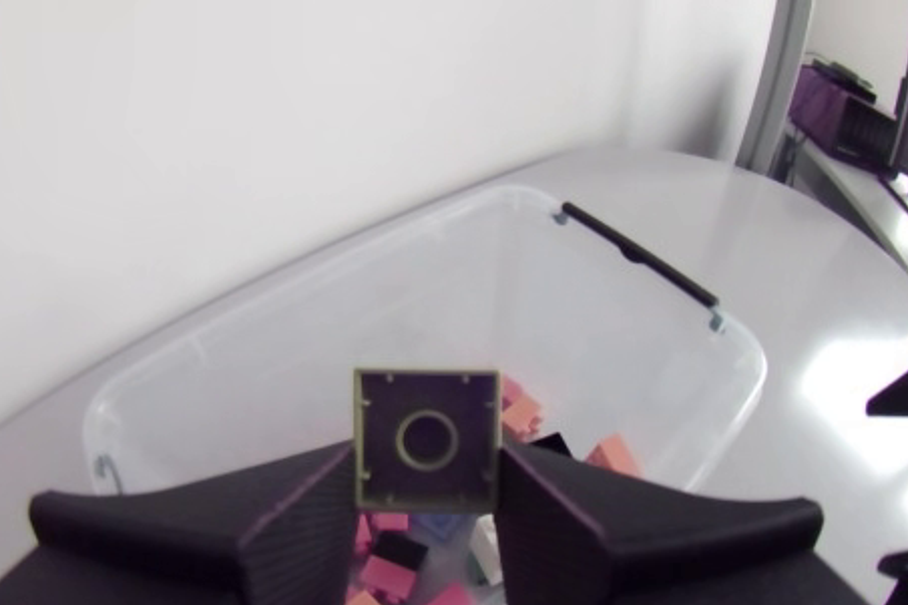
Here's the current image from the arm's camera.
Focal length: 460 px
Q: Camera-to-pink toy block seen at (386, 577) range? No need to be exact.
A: 0.25 m.
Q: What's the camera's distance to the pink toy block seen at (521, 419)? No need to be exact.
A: 0.32 m.
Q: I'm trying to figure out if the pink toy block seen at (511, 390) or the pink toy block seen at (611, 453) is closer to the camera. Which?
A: The pink toy block seen at (611, 453).
